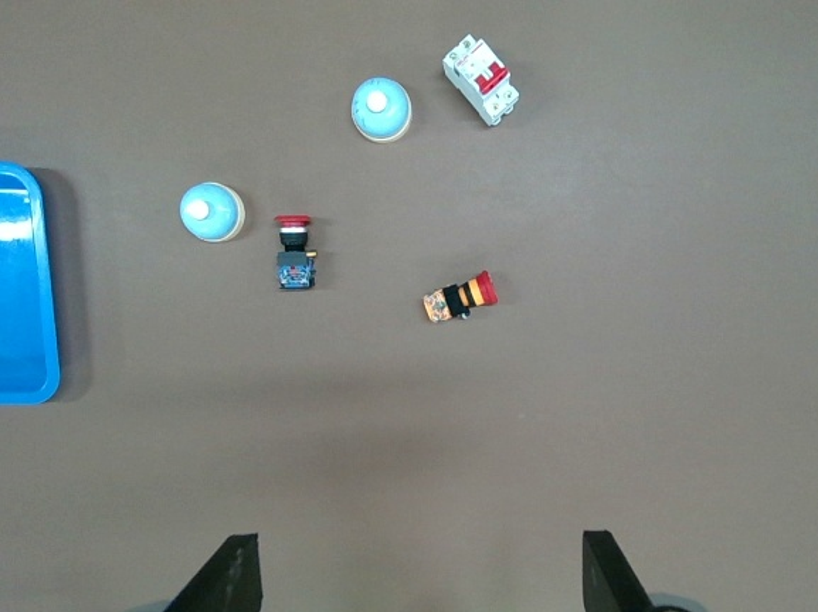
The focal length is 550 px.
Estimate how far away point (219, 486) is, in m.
0.656
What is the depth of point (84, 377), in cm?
63.7
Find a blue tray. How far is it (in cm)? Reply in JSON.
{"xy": [30, 360], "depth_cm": 63.1}
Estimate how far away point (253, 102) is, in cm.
59.0
